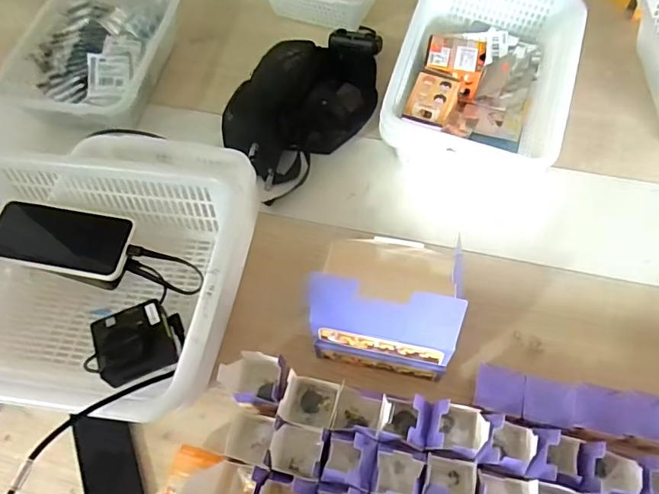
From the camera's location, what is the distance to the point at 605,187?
80.2 cm

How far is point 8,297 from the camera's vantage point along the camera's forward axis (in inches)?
24.26

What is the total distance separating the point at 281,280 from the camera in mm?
882

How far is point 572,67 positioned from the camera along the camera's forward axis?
2.663 feet

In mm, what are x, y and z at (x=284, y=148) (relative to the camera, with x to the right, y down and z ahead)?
(-79, -174, 897)

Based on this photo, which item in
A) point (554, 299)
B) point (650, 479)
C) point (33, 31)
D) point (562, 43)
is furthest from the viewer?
point (33, 31)

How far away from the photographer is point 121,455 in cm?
68.9

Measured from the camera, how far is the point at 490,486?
0.608 metres

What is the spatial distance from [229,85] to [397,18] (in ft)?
1.259

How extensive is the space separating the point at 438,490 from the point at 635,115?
0.754 meters

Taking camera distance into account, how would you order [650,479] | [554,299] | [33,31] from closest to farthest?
[650,479], [554,299], [33,31]

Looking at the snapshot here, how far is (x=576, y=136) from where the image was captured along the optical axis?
906mm

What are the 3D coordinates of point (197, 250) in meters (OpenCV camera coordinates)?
(-0.163, 0.004, 0.630)

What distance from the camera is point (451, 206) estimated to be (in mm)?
833

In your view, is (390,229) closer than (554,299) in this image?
No

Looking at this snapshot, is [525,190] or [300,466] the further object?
[525,190]

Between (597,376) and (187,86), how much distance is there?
0.897 metres

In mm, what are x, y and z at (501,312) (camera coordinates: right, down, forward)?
(256, 97, 757)

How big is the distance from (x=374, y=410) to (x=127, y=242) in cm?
38.5

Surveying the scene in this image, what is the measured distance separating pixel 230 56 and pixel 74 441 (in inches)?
31.75

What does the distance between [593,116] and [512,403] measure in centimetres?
57.1

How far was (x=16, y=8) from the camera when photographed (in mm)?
1436

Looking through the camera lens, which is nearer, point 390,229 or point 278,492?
point 278,492
